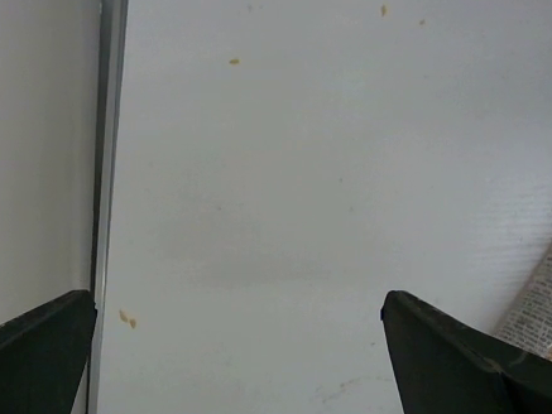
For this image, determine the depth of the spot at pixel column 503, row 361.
I'd say 8.9 cm.
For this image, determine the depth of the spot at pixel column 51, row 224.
I'd say 44.0 cm.
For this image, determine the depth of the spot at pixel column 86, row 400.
I'd say 40.8 cm.
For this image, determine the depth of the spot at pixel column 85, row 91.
I'd say 51.6 cm.
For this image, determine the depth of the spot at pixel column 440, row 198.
I'd say 34.1 cm.
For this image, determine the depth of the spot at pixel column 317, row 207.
I'd say 36.6 cm.
